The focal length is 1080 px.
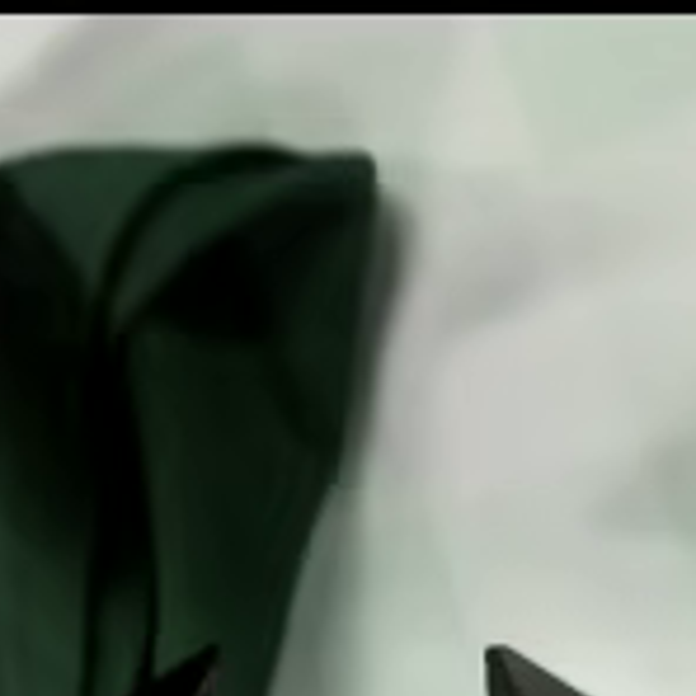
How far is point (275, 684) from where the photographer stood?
222 mm

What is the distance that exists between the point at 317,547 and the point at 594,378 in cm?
6.8

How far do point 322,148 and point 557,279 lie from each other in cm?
4.6

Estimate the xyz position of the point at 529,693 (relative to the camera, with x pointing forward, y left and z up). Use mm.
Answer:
(167, -29, -55)

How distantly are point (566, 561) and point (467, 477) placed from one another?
2.2 centimetres

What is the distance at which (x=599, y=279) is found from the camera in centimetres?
16.5

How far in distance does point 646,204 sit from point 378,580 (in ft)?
0.281

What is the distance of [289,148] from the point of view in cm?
18.8

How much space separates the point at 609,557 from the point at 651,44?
3.09 inches

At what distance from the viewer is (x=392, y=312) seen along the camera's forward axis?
18.5cm

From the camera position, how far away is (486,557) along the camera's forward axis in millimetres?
187

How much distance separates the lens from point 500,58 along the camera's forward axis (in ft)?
0.541

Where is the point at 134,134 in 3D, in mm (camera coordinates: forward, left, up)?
(204, 39, 39)

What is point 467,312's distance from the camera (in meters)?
0.178

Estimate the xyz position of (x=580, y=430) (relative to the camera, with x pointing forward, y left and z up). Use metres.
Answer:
(0.172, -0.037, -0.013)

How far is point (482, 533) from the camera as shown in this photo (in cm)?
18.6

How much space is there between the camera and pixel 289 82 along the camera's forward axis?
185 mm
